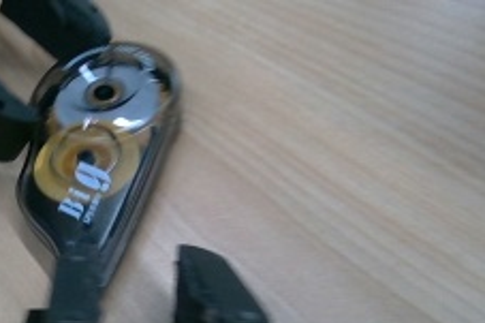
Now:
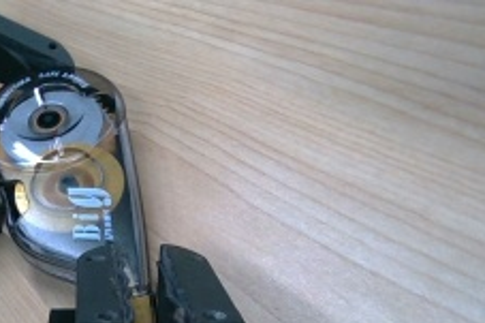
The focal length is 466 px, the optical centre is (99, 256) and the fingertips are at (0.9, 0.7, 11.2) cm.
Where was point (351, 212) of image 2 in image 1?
[389, 245]
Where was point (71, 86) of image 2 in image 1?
[139, 66]
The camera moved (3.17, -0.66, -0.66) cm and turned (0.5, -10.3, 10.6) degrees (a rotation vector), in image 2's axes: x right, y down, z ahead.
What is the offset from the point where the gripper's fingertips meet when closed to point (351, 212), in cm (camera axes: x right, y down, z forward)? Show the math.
Same point in image 1: (389, 245)
Lens distortion: small
With the camera's turn undone = (389, 245) rotated by (-0.5, 10.3, -10.6) degrees = (513, 178)
Shift in x = 513 - 351 = 162 px
Pixels from centre = 513 - 99 = 414 px
Depth = (focal length * move right - pixels from centre * move ahead) / shift = (466 * 3.17 - 414 * (-0.66)) / 162 = (1477.22 - (-273.24)) / 162 = 1750.46 / 162 = 10.8 cm
Right of the camera = (x - centre x) * depth / focal length = (351 - 99) * 10.8 / 466 = 5.8 cm
Down from the camera = (y - centre y) * depth / focal length = (212 - 256) * 10.8 / 466 = -1.0 cm
Offset = (right, down, depth) - fingertips = (5.8, -1.0, 10.8) - (0.9, 0.7, 11.2) = (4.9, -1.7, -0.4) cm
Between the fingers? maybe
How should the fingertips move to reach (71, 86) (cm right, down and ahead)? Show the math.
Same point in image 1: (139, 66)
Lens distortion: small
With the camera's turn undone = (139, 66) rotated by (-0.5, 10.3, -10.6) degrees = (188, 54)
Shift in x = 188 - 71 = 117 px
Pixels from centre = 188 - 99 = 89 px
Depth = (focal length * move right - pixels from centre * move ahead) / shift = (466 * 3.17 - 89 * (-0.66)) / 117 = (1477.22 - (-58.74)) / 117 = 1535.96 / 117 = 13.1 cm
Right of the camera = (x - centre x) * depth / focal length = (71 - 99) * 13.1 / 466 = -0.8 cm
Down from the camera = (y - centre y) * depth / focal length = (86 - 256) * 13.1 / 466 = -4.8 cm
Offset = (right, down, depth) - fingertips = (-0.8, -4.8, 13.1) - (0.9, 0.7, 11.2) = (-1.7, -5.5, 1.9) cm
Between the fingers? no
